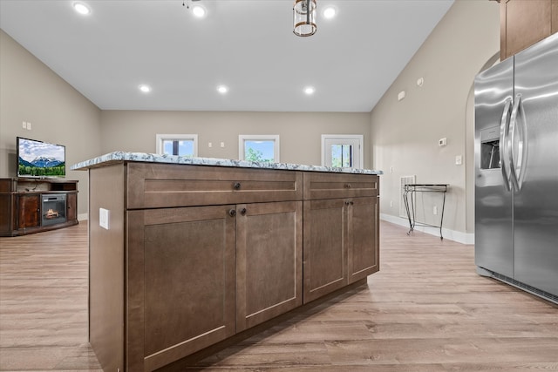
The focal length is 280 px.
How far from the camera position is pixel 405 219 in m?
5.17

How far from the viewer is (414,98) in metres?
4.86

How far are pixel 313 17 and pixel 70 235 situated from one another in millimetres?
4502

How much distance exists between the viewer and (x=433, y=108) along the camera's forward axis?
426 centimetres

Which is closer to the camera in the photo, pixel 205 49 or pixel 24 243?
pixel 24 243

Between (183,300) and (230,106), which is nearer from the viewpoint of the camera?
(183,300)

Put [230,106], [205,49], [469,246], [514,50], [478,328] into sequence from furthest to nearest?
[230,106]
[205,49]
[469,246]
[514,50]
[478,328]

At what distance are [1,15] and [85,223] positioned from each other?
365 cm

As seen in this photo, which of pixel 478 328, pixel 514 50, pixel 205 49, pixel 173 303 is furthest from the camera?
pixel 205 49

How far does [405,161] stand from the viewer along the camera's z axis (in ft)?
17.2

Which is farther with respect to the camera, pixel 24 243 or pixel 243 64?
pixel 243 64

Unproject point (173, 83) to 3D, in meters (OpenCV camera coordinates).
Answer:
(-2.20, -2.15, 5.83)

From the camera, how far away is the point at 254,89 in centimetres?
614

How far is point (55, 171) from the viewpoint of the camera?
506 centimetres

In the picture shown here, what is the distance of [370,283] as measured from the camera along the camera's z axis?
2154mm

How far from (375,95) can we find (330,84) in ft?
3.98

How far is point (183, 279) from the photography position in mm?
1046

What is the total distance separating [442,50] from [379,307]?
155 inches

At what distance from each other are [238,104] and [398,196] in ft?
13.9

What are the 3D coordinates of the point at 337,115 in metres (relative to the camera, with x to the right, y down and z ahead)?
(1.55, -1.86, 7.36)

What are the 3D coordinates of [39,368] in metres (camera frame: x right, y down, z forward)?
(-0.99, 0.75, 1.15)

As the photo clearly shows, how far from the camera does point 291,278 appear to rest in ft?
4.81

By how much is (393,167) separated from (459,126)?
224 cm
